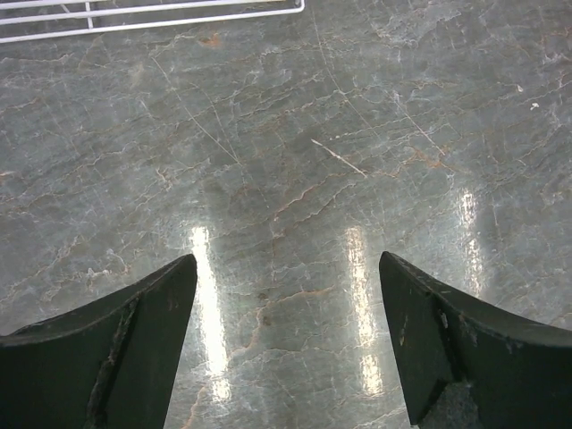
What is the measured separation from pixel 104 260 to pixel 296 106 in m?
0.23

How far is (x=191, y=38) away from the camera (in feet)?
1.09

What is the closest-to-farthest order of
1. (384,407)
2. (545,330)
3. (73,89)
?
(545,330) < (73,89) < (384,407)

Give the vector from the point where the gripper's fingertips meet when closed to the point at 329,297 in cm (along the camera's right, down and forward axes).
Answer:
(4.0, 6.3, 20.4)

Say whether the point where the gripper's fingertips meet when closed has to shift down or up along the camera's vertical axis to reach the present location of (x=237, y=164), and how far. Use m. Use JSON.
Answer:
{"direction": "up", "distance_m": 0.068}

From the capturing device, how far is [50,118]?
1.042 feet

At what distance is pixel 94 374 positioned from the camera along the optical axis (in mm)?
72

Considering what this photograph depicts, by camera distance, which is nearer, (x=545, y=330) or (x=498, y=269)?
(x=545, y=330)

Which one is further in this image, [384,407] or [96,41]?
[384,407]

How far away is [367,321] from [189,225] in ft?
0.66

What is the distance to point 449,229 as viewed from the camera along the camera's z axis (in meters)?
0.37

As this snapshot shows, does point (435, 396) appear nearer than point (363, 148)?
Yes

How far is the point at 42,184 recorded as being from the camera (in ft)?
1.04

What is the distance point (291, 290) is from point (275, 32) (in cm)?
25.6

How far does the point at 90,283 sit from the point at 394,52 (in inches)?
14.81

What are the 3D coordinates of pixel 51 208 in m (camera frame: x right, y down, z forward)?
(-0.220, -0.007, 0.318)

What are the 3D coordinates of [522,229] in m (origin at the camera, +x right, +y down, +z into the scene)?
(0.253, 0.015, 0.379)

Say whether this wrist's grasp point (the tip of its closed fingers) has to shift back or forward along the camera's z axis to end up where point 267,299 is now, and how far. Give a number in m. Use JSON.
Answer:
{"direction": "forward", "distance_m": 0.196}

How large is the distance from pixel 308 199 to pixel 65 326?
287 millimetres

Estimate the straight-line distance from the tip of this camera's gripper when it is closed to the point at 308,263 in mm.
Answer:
204

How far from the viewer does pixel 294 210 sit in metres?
0.35

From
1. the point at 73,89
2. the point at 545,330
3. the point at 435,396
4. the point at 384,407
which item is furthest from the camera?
the point at 384,407

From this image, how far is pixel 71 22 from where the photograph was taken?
0.32 meters

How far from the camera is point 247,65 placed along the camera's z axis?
340mm

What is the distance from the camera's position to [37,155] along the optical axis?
31.6cm

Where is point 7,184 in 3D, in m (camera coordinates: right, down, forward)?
(-0.257, -0.028, 0.313)

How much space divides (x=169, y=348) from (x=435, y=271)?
0.32 meters
